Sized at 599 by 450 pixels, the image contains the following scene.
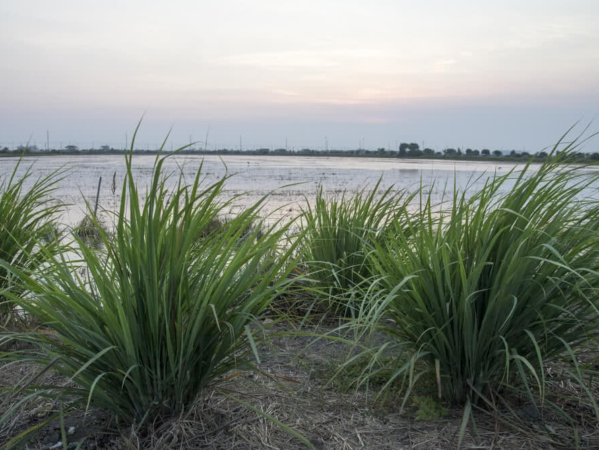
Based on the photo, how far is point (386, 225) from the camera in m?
3.57

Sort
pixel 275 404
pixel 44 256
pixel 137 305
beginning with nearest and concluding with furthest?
pixel 137 305, pixel 275 404, pixel 44 256

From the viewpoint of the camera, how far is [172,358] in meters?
1.78

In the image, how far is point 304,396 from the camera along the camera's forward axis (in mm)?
2321

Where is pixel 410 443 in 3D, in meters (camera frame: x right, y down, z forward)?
(0.44, 0.86, 1.94)

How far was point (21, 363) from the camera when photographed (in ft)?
9.44

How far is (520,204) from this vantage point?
2.19 m

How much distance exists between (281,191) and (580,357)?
16.3 meters

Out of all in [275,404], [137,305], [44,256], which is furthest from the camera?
[44,256]

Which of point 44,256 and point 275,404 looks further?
point 44,256

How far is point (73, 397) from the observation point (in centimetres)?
236

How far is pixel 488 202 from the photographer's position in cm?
241

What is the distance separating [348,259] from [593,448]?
197cm

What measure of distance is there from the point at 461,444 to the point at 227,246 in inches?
48.1

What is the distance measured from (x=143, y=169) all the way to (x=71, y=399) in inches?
1159

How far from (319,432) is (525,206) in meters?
1.37

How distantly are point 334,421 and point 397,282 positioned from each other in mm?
677

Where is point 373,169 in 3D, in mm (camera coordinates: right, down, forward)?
(6055, -4572, 39987)

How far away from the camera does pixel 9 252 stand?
331 centimetres

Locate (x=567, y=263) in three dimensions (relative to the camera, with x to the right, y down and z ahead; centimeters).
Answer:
(114, 16, 209)

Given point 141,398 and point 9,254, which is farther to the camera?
point 9,254

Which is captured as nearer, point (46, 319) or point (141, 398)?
point (141, 398)

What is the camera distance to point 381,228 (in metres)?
3.63
